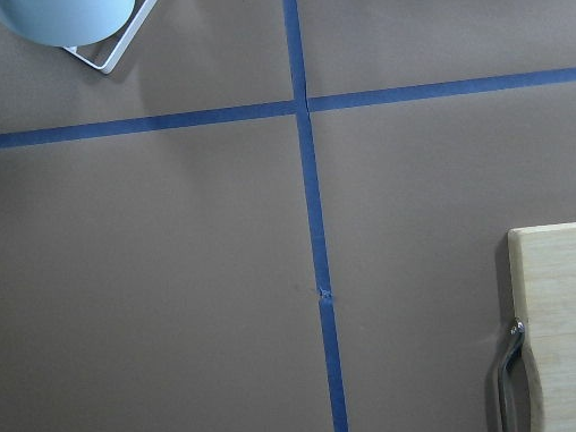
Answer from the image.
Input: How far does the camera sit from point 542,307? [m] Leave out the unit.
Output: 0.366
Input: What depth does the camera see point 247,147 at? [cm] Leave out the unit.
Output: 36.9
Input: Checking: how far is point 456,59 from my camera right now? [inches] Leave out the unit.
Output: 14.8
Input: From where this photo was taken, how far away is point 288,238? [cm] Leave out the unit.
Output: 37.1
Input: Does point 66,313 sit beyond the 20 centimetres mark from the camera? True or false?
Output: true
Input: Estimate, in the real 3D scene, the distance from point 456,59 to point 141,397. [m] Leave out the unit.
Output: 0.325
